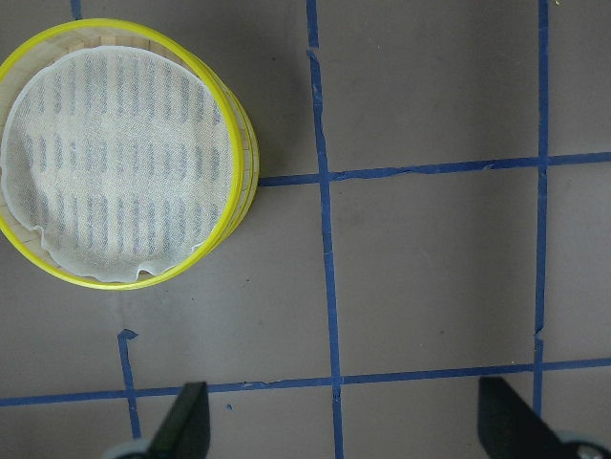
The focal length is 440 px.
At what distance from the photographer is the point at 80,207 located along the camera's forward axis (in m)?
0.398

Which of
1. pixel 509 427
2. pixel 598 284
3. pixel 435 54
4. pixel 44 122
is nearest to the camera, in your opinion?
pixel 509 427

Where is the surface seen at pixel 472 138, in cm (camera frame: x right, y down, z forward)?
(17.3, -9.6, 46.8)

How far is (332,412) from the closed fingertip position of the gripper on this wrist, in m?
0.397

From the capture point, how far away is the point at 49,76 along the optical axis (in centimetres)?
36.6

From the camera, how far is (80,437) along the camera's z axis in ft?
1.753

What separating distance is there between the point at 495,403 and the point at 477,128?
390 mm

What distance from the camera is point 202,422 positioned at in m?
0.138

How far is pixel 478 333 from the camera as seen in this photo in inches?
19.88

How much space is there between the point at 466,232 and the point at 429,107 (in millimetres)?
140

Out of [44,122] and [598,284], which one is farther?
[598,284]

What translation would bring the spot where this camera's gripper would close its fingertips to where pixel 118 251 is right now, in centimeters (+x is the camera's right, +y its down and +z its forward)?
(-18.4, -3.8, 24.5)

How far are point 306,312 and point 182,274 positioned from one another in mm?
145

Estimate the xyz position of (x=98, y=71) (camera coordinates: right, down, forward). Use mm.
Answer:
(-176, -133, 374)

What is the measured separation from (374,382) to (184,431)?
0.432 meters

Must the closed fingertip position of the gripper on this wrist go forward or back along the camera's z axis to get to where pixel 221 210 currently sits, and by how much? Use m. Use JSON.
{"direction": "forward", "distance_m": 0.235}

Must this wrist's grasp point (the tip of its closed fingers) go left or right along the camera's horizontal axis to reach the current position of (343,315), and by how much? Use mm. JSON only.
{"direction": "right", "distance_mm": 29}

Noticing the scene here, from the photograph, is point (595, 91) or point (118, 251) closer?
point (118, 251)

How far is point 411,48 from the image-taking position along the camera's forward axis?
453 mm

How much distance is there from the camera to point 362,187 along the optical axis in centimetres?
47.8

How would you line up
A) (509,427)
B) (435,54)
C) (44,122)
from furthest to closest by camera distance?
1. (435,54)
2. (44,122)
3. (509,427)

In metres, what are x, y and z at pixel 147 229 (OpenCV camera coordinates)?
(-0.145, 0.000, 0.401)

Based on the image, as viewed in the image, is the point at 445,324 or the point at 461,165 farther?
the point at 445,324

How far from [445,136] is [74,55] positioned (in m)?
0.355

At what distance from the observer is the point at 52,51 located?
0.358 m

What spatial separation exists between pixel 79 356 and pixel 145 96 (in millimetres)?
321

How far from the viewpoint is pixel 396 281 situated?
0.496 m
